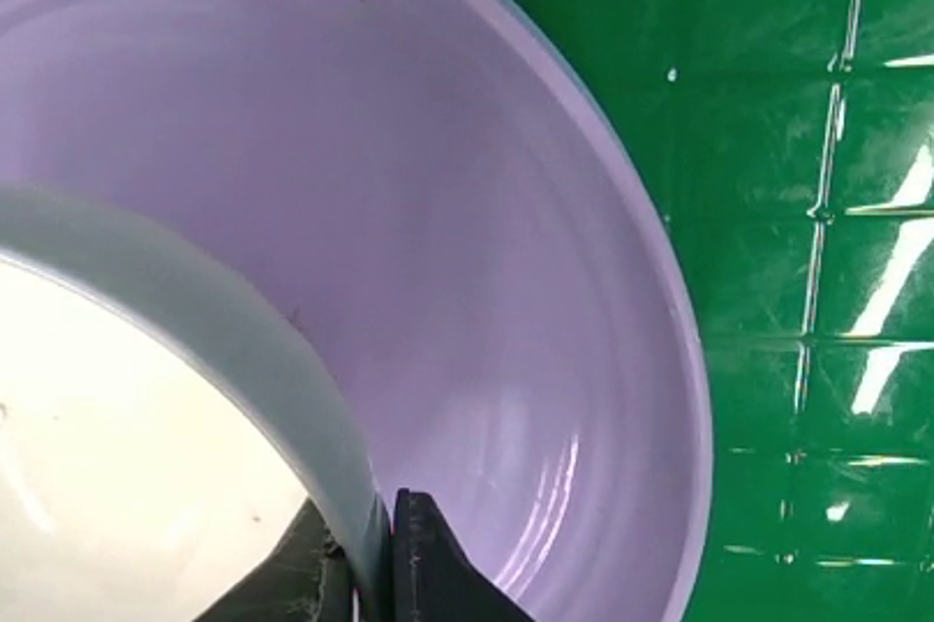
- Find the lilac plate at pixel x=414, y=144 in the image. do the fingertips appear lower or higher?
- lower
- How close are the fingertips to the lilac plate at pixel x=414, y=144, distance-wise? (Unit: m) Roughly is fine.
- 0.06 metres
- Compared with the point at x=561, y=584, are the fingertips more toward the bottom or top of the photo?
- top
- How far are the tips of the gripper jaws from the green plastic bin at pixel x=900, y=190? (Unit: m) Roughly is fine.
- 0.11 metres
